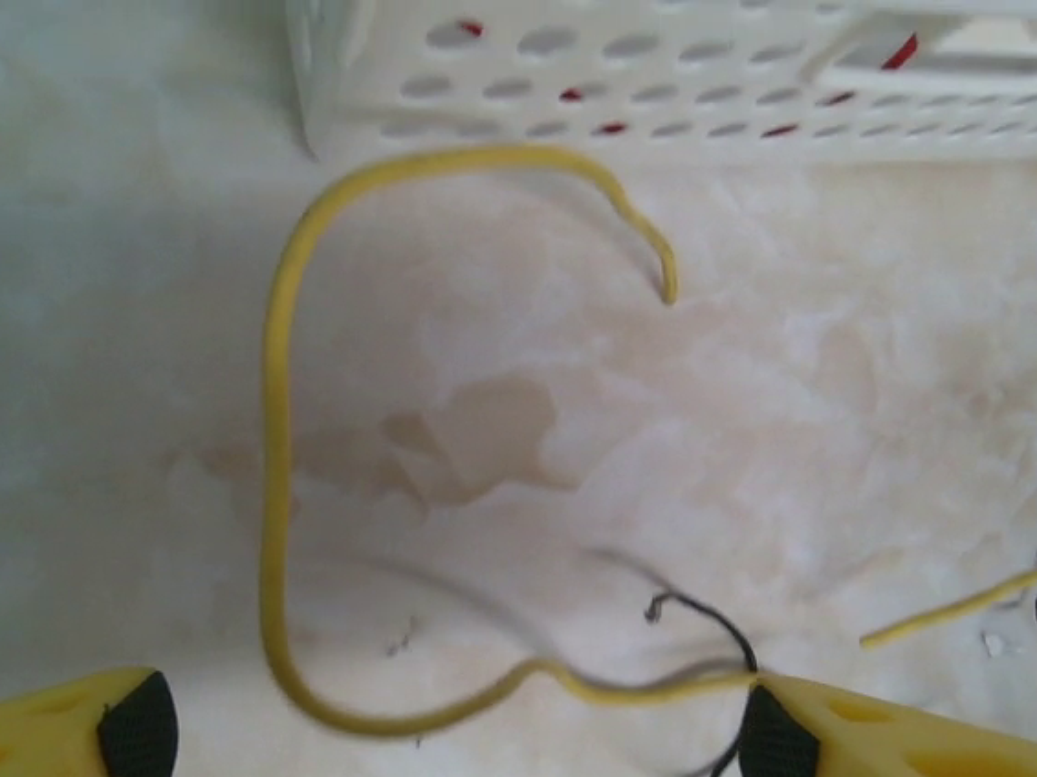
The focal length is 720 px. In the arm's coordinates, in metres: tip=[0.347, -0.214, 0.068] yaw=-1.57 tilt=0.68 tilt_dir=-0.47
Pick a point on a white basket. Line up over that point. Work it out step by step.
White basket: pixel (636, 81)
Spot straight below the gripper: (362, 652)
Offset right in the picture: about 0.034 m
Offset up in the picture: about 0.101 m
Picture right, in the arm's axes = (cos(yaw), sin(yaw)) = (cos(-1.57), sin(-1.57)) = (0.001, -1.000)
Picture up, in the arm's axes = (-sin(yaw), cos(yaw)) = (1.000, 0.001)
Move = offset right * picture right + offset up * picture up = 0.034 * (0.001, -1.000) + 0.101 * (1.000, 0.001) = (0.101, -0.034) m
New position = tip + move = (0.347, -0.214) + (0.101, -0.034) = (0.448, -0.248) m
Length of the move = sqrt(0.101^2 + (-0.034)^2) = 0.107 m
Lined up before the move (within 0.02 m)? 0.107 >= 0.02, so no
